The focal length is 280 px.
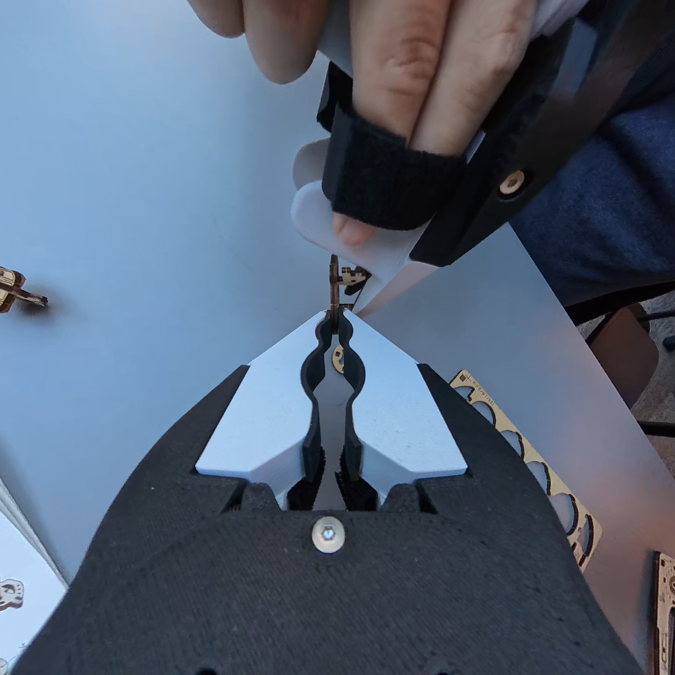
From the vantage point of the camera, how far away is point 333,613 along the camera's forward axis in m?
0.042

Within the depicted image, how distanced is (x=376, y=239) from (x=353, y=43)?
0.055 metres

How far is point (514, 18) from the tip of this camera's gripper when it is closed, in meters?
0.114

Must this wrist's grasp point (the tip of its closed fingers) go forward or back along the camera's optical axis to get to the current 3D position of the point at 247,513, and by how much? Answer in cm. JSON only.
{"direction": "back", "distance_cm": 10.0}

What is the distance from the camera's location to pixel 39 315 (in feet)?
0.493

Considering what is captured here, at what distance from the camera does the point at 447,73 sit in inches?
2.51

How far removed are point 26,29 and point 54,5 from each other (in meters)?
0.027

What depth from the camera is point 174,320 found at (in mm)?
167

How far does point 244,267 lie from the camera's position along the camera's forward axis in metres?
0.184

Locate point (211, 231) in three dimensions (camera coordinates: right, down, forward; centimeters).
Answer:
(-8.2, -6.9, 18.3)

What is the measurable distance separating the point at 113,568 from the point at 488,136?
0.123 metres

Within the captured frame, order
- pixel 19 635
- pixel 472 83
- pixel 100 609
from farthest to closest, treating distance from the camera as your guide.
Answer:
pixel 19 635 → pixel 472 83 → pixel 100 609

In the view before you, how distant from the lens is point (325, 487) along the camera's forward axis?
0.172 meters

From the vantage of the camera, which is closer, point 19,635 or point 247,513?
point 247,513

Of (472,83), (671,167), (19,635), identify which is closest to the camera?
(472,83)

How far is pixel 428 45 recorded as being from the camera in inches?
2.31

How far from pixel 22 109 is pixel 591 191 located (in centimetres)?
39.2

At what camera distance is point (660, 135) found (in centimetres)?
18.8

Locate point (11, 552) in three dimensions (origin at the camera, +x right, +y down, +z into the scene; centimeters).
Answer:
(-14.6, 9.6, 12.7)

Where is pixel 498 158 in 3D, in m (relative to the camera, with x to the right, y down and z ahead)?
(0.040, -0.045, 0.071)

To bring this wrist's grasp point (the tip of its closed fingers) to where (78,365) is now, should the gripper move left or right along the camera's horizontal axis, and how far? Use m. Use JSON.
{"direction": "left", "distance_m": 0.137}

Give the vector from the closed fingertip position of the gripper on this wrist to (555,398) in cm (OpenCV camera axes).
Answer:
(17.9, 6.4, 7.9)

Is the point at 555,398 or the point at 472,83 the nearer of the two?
the point at 472,83

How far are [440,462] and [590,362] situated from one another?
0.890ft

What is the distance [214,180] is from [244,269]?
0.065 metres

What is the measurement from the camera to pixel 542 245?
0.879ft

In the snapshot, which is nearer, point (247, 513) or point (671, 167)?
point (247, 513)
